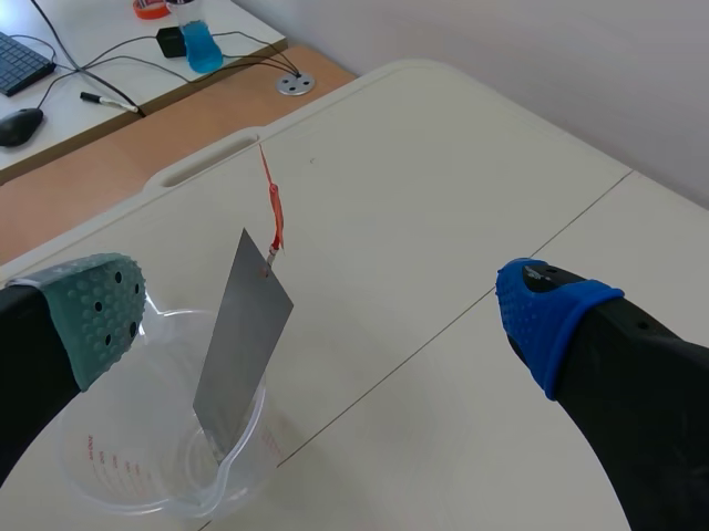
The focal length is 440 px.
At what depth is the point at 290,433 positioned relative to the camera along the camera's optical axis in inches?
10.38

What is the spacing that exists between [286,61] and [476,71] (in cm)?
44.6

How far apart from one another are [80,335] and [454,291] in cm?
25.6

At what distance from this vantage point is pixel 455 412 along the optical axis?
265 mm

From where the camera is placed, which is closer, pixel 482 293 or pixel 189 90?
pixel 482 293

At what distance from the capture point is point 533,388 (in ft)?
0.88

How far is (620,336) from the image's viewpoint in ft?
0.25

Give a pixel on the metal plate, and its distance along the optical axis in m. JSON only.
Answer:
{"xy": [237, 354], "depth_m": 0.200}

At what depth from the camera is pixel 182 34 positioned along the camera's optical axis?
86.2 centimetres

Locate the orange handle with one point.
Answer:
[276, 208]

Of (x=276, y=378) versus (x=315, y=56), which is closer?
(x=276, y=378)

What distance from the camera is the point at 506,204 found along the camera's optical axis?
0.35 m

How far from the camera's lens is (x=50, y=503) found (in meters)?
0.25

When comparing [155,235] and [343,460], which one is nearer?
[343,460]

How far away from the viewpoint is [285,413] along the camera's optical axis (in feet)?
0.89

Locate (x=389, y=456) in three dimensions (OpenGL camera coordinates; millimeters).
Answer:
(17, -113, -253)

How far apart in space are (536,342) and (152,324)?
0.20 metres

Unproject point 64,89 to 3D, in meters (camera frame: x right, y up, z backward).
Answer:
(-0.591, 0.349, -0.854)

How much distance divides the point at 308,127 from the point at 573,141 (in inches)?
9.75
